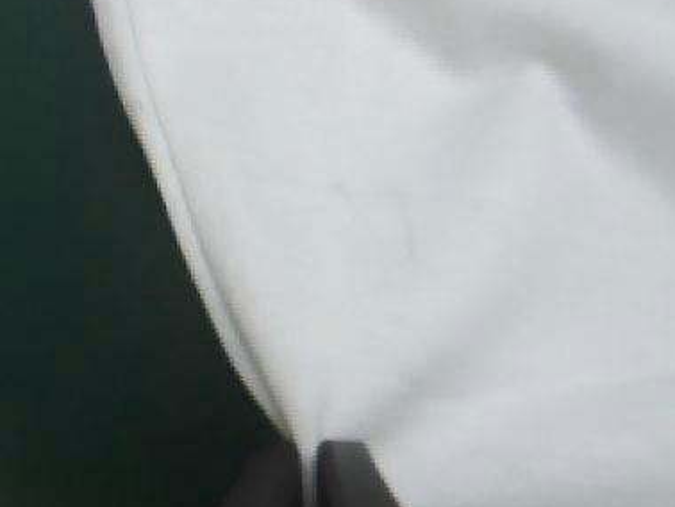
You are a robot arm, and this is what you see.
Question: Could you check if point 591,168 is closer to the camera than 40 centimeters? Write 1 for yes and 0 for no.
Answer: 1

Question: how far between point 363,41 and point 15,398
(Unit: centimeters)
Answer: 10.2 centimeters

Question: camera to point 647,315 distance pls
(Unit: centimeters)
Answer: 18.2 centimeters

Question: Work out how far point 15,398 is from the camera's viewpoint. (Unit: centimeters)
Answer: 17.2 centimeters

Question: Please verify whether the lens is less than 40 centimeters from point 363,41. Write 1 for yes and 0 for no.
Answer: 1

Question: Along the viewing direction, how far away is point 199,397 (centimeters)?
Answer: 17.3 centimeters

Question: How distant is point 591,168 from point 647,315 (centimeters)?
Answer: 3.2 centimeters

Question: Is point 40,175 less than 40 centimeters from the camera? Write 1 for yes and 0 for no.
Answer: 1

